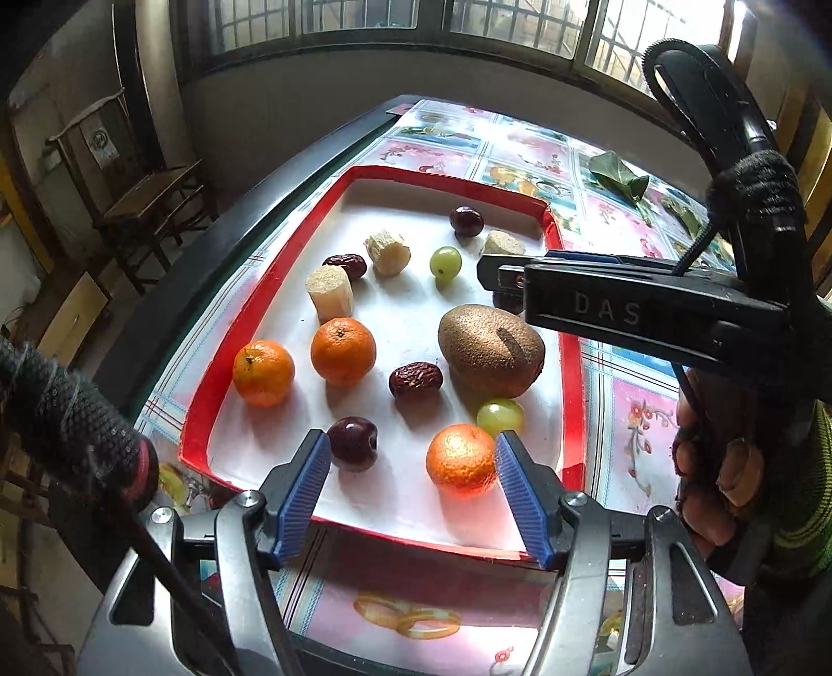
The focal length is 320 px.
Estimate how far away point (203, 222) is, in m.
1.36
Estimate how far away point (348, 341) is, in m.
0.16
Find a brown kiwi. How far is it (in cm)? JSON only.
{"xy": [495, 353], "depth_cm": 15.8}
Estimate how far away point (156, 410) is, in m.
0.16
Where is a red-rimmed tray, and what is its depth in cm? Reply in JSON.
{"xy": [232, 442], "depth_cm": 15.8}
